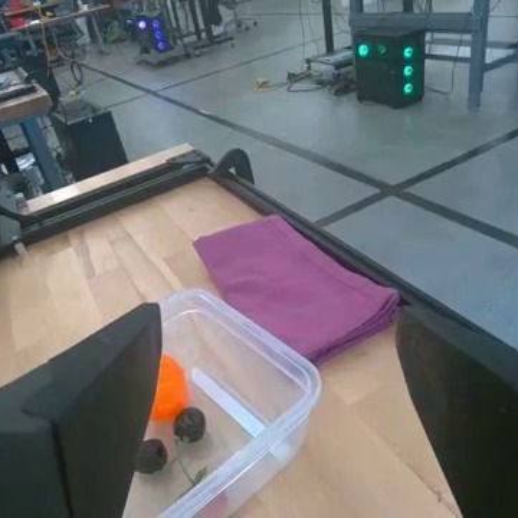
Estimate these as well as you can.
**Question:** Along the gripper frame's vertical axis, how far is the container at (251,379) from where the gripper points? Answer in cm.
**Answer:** The up/down move of the end effector in its own frame that lines it up with the container at (251,379) is 17.8cm down.

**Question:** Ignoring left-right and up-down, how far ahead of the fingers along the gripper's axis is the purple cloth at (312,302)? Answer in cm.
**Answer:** Roughly 30.2cm.

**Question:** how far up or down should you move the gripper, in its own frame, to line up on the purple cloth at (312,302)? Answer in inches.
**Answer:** The gripper's vertical error to the purple cloth at (312,302), expressed in its own frame, is 5.6in down.

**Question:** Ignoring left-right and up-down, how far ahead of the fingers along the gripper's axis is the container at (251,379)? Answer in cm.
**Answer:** Roughly 23.3cm.

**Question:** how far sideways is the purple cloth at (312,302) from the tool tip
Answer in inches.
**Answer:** 2.3in to the right to line up with the purple cloth at (312,302).

